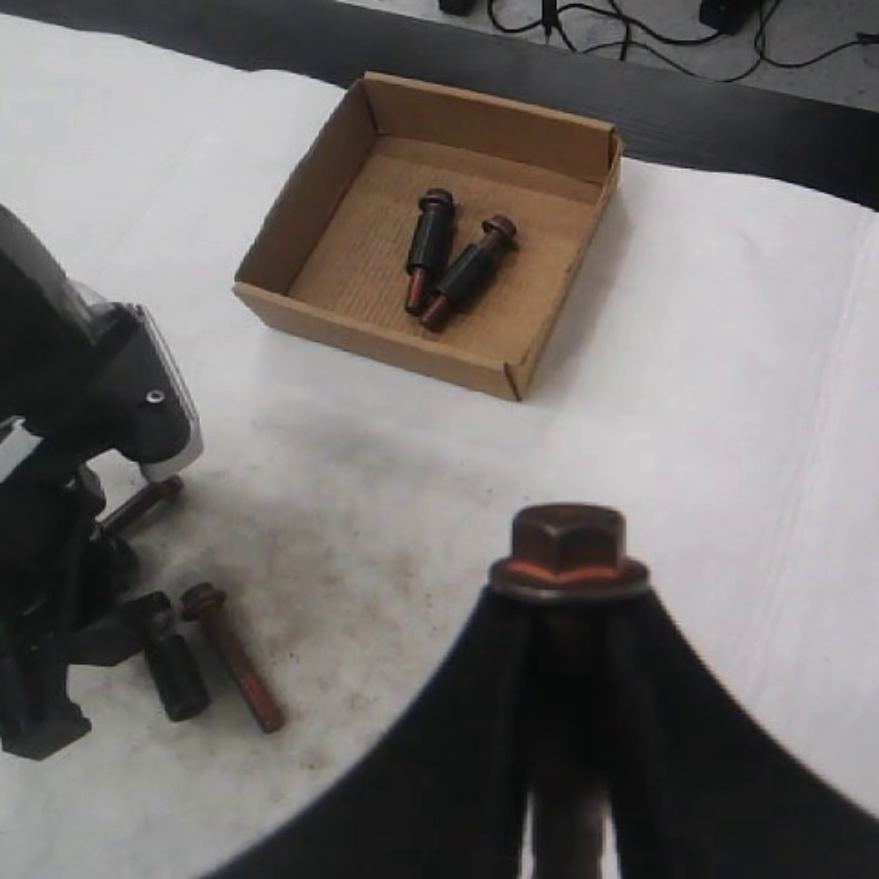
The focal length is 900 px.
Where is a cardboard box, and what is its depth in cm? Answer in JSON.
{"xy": [376, 334], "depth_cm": 43.6}
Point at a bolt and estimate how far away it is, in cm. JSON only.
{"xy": [568, 552], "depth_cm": 11.2}
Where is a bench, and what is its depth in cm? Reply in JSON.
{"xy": [861, 460], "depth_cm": 42.6}
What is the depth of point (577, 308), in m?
0.477
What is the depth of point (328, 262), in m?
0.502
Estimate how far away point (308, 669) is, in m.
0.405
